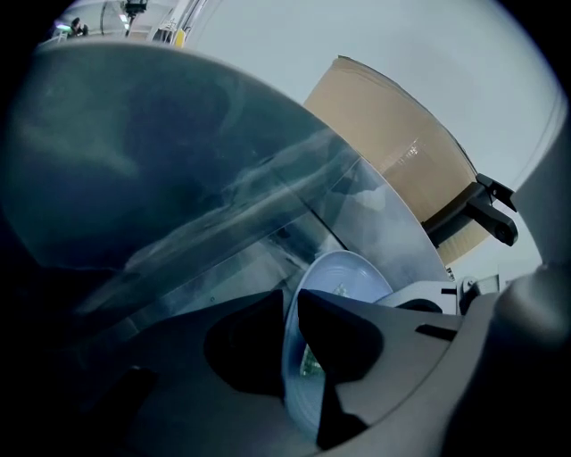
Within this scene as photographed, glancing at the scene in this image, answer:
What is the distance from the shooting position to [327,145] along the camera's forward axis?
72mm

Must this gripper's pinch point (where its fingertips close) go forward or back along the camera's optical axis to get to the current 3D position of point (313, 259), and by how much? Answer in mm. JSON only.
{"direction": "forward", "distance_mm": 72}

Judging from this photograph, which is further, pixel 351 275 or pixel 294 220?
pixel 294 220

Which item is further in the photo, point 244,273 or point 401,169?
point 401,169

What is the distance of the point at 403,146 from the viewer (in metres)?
0.216

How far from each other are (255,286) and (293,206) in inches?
3.36

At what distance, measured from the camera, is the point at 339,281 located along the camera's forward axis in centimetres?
15.0

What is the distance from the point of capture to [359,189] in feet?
0.632

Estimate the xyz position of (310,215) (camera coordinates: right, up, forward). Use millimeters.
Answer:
(42, 20, 244)

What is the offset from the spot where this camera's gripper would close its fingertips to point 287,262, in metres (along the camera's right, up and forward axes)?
(-0.007, 0.011, 0.043)

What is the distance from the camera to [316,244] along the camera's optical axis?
0.205 metres

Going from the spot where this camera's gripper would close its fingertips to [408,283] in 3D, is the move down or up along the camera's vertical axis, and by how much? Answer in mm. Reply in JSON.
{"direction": "down", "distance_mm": 51}

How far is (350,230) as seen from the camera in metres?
0.224

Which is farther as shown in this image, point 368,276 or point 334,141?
point 368,276

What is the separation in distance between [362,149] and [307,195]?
0.252m

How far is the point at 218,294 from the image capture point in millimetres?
94

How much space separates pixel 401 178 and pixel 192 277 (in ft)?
1.292

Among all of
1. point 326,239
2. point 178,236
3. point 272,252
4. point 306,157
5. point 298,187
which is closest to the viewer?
point 178,236

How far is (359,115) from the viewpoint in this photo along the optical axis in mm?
242

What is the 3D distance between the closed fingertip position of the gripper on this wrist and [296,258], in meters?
0.057

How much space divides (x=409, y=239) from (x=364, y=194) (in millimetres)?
104

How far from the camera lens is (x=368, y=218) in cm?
19.8

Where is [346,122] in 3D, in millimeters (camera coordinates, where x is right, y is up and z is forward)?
(144, 252, 264)

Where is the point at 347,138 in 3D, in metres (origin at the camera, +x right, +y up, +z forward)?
(0.146, 0.213, 0.277)

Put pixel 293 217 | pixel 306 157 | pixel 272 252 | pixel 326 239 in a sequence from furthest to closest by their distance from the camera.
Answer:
pixel 326 239 → pixel 293 217 → pixel 272 252 → pixel 306 157

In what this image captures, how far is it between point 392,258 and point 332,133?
0.228 m

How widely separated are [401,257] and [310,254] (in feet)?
0.518
